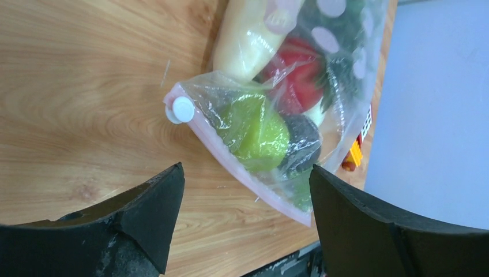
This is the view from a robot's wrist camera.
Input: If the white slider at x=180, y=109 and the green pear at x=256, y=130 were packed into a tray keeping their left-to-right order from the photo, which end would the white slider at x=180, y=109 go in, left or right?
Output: Left
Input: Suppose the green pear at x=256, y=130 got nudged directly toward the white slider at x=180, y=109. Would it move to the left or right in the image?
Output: Left
